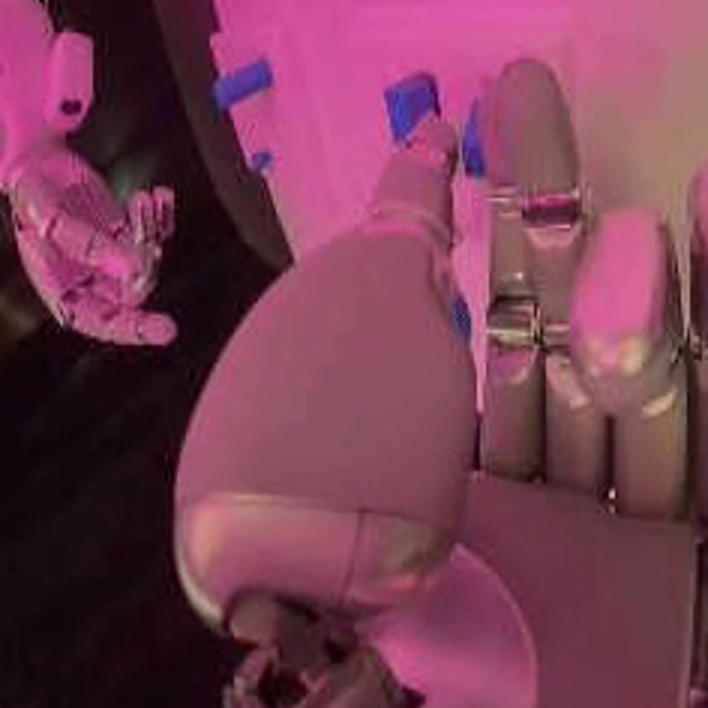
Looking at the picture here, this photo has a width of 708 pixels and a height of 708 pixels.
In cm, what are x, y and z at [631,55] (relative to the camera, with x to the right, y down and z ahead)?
(7.3, -6.4, 7.8)

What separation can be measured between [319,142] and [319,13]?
2.97 inches

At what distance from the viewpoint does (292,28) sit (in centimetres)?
20.5

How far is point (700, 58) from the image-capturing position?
0.06 metres

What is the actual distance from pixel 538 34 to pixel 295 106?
0.594 ft

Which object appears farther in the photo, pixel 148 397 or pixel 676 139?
pixel 148 397

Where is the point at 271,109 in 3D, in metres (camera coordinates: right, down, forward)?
(-0.065, -0.134, 0.268)

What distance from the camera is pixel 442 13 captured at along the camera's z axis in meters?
0.12

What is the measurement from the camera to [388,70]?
0.521 feet

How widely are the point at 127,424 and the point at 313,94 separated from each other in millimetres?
1028

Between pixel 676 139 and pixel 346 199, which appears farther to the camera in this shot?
pixel 346 199

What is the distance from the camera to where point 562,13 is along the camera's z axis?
0.286 ft

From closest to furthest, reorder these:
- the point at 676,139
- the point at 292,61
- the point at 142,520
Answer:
the point at 676,139, the point at 292,61, the point at 142,520

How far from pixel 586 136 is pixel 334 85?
143 millimetres

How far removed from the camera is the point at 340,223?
29.2 cm

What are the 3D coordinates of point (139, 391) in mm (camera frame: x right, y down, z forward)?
(-596, 103, 1089)

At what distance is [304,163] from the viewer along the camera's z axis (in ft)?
0.92

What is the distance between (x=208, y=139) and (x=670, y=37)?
60.3cm

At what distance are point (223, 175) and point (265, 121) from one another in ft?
1.09

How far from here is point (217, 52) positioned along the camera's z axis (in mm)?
310

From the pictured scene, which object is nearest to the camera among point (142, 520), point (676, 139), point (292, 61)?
point (676, 139)

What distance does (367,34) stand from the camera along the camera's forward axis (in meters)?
0.16
